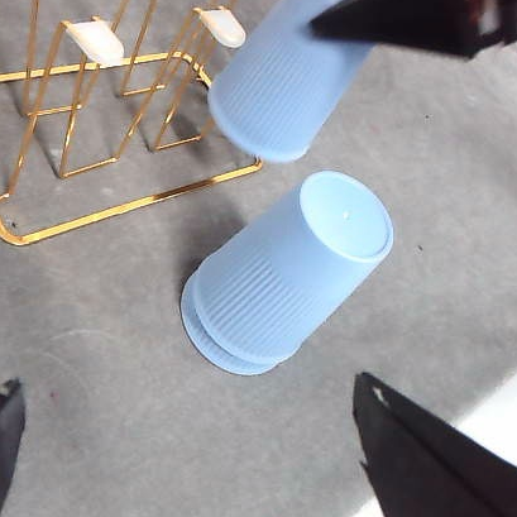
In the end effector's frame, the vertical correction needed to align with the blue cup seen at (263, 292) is 5.7 cm down.
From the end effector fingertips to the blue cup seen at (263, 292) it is 19.4 cm.
